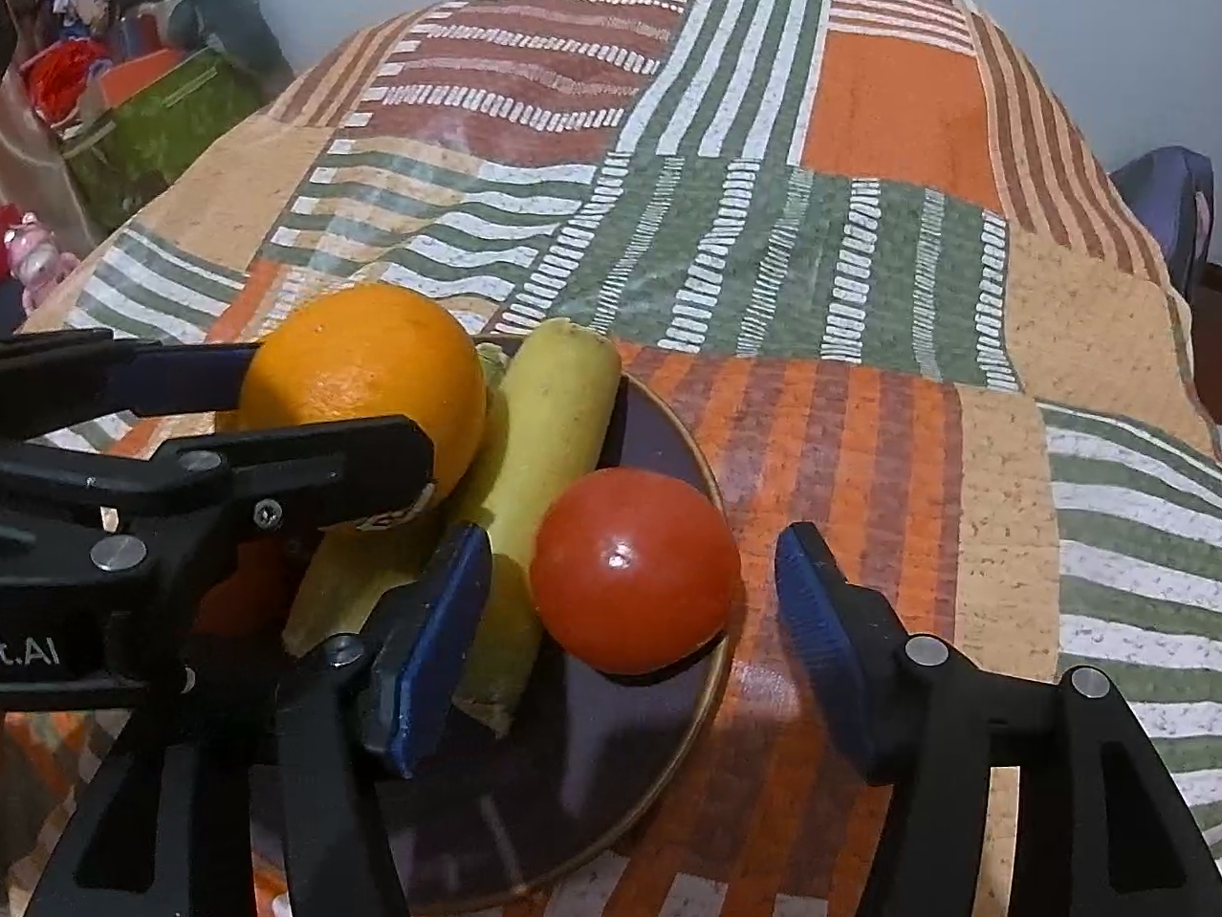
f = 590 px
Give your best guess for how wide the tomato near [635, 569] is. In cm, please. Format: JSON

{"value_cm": 4.6}

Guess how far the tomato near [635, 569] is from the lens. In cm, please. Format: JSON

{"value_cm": 11.6}

